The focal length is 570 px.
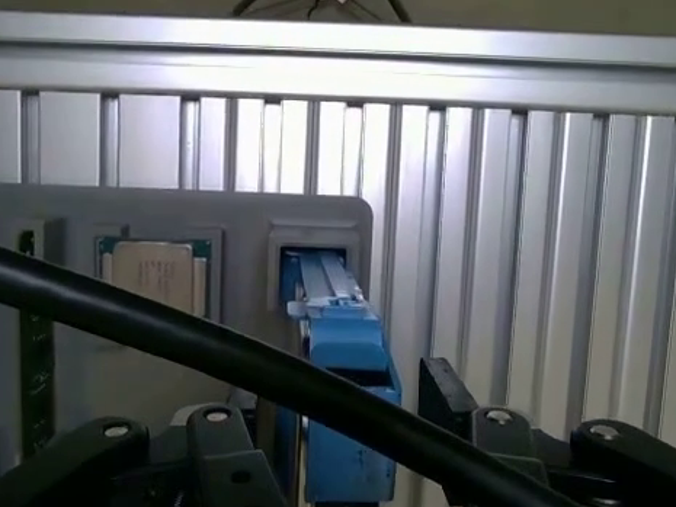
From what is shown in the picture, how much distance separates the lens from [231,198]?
0.27 metres

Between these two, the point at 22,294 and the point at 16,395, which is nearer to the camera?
the point at 22,294

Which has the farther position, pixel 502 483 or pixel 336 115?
pixel 336 115

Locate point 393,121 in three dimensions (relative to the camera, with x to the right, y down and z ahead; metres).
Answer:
(0.027, -0.065, 0.278)

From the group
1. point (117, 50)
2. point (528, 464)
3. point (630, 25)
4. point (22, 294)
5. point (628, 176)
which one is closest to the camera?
point (22, 294)

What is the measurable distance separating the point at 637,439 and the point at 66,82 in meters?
0.27

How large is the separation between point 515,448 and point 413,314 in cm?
19.0

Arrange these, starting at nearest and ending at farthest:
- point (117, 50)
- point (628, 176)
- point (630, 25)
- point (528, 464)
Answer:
point (528, 464) → point (117, 50) → point (628, 176) → point (630, 25)

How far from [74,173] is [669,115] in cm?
29.3

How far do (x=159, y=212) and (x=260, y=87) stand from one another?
3.05 inches

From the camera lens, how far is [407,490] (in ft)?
0.99

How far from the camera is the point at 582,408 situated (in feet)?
0.99

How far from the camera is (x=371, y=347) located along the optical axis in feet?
0.40

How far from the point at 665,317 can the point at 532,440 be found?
234 millimetres

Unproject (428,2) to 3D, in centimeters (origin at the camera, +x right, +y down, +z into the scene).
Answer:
(17.3, -48.5, 108.6)

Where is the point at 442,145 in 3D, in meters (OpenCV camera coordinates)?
(0.051, -0.053, 0.281)

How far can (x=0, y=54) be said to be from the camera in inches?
10.30

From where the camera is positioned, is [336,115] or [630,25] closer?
[336,115]

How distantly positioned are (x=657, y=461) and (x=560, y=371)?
8.53 inches

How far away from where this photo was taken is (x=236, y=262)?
0.27 m

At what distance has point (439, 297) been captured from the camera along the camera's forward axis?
0.29 meters

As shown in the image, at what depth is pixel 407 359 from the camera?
11.56 inches

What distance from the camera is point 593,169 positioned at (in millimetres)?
289
